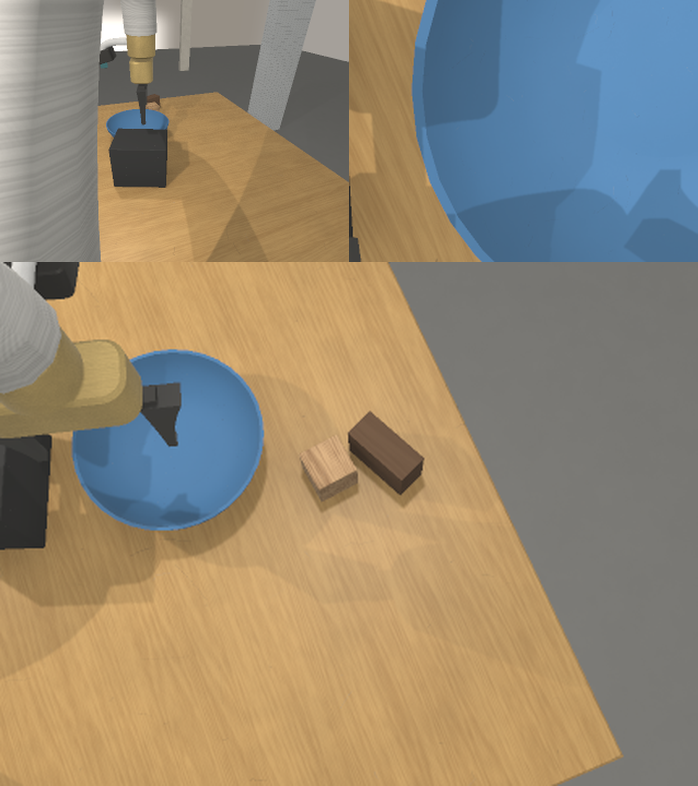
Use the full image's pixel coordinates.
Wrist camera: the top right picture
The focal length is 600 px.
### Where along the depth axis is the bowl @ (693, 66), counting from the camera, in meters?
I'd say 0.206 meters.

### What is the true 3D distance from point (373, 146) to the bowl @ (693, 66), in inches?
It comes to 4.7 inches.

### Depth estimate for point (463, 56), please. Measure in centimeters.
Depth: 18.7 centimeters.

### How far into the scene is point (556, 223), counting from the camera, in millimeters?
211 millimeters, roughly.

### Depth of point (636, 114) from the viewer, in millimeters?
Its depth is about 213 millimeters.

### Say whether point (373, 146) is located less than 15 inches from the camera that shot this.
yep

